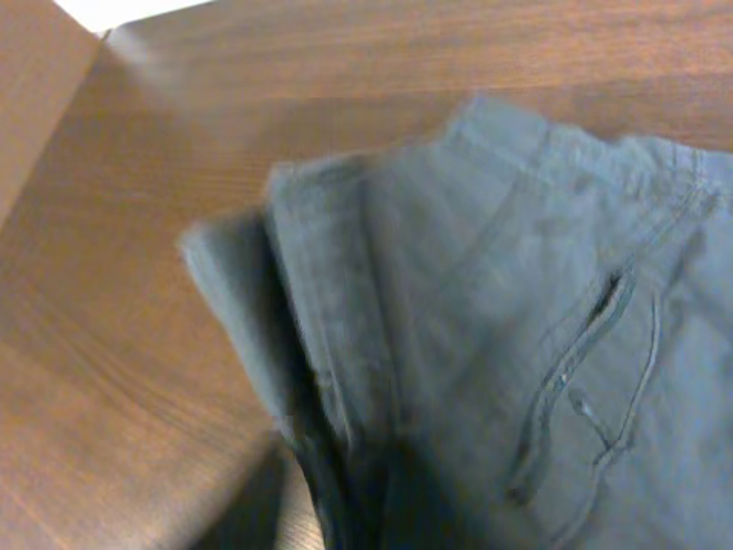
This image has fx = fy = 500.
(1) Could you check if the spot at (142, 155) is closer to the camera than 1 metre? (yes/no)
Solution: Yes.
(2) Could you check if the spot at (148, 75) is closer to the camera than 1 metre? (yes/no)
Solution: Yes.
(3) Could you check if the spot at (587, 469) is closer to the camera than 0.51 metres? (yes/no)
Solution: Yes.
